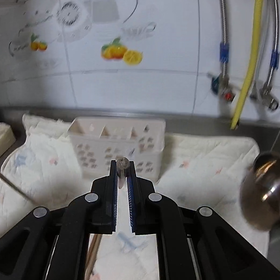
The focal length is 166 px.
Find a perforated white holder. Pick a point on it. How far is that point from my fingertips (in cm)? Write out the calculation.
Where the fingertips would meet: pixel (121, 170), depth ≈ 12.9 cm
Perforated white holder: pixel (117, 146), depth ≈ 30.9 cm
Forward = object depth − fingertip depth = 30.9 − 12.9 = 18.0 cm
Right of the fingertips ≈ -0.5 cm
Down from the fingertips ≈ 0.4 cm
Total distance = √(forward² + right² + down²) = √(18.0² + (-0.5)² + 0.4²) = 18.0 cm
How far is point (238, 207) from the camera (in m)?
0.266
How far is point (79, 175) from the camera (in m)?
0.409
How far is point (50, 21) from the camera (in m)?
0.351
